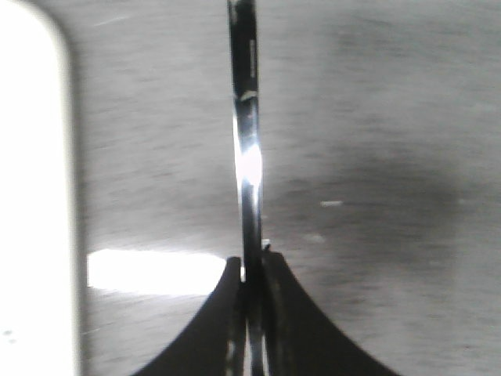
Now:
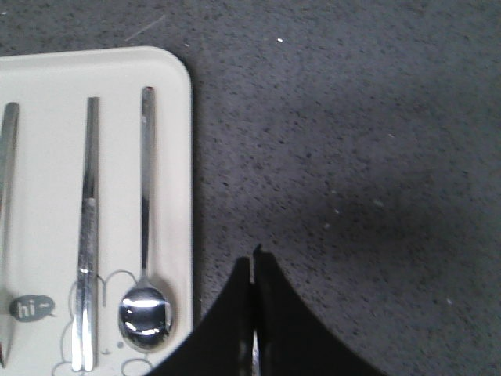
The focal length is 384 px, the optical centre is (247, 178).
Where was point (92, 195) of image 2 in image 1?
out of view
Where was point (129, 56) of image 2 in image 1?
out of view
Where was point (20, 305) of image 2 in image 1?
out of view
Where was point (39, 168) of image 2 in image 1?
out of view
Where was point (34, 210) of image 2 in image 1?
out of view
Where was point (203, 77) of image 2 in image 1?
[92, 47]
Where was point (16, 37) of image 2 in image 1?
out of view
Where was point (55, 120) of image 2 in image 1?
out of view
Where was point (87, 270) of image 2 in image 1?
out of view
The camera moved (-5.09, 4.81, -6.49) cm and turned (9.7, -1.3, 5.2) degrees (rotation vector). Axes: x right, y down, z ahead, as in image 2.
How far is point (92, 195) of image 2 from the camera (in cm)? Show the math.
Same point in image 1: out of view, so can't triangulate
Estimated depth ≈ 27.4 cm
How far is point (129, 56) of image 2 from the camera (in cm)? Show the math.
Same point in image 1: out of view, so can't triangulate
Estimated depth ≈ 28.2 cm
